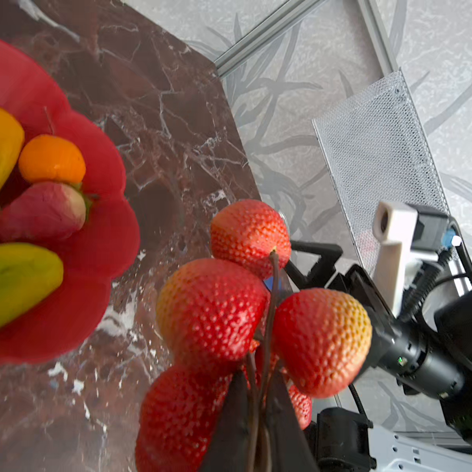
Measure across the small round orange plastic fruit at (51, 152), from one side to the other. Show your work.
Physical size ≈ 3.8 cm
Edges: (51, 180), (52, 135)
Size in pixels = √((52 − 51)² + (180 − 135)²) = 45 px
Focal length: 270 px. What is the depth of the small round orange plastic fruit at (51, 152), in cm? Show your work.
Depth = focal length × physical size ÷ size in pixels = 270 × 3.8 ÷ 45 = 22.8 cm
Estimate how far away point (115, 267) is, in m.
0.254
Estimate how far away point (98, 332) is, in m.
0.269
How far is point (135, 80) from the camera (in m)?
0.420
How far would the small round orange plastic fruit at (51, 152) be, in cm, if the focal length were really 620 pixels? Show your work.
Depth = focal length × physical size ÷ size in pixels = 620 × 3.8 ÷ 45 = 52.4 cm
